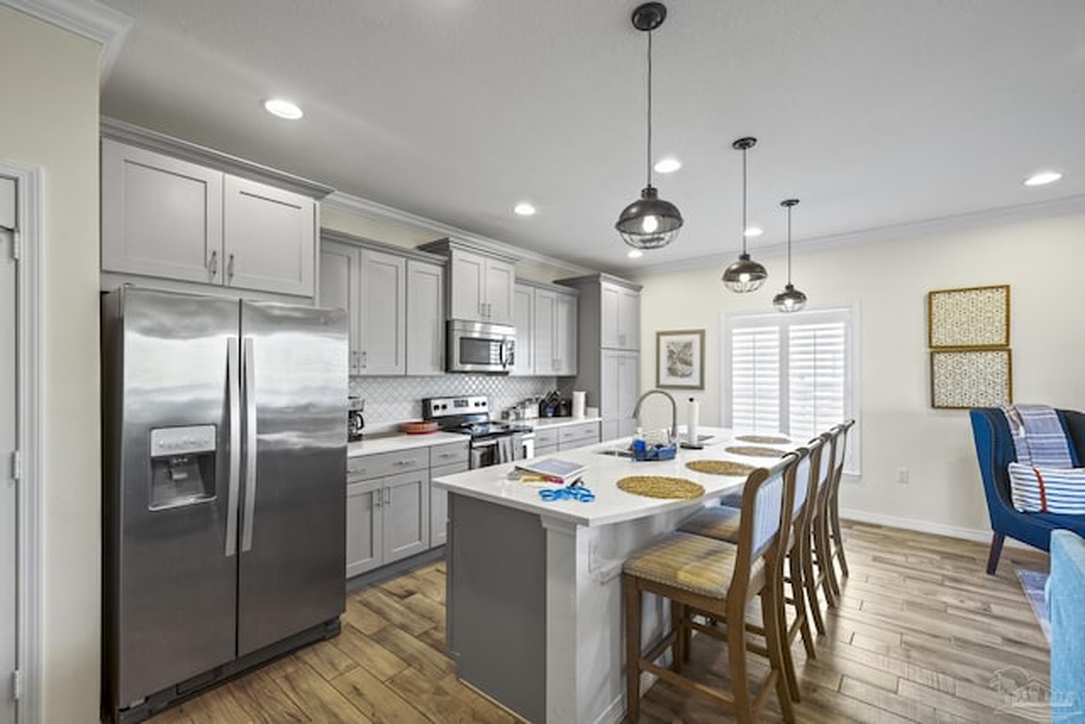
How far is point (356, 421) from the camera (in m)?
3.49
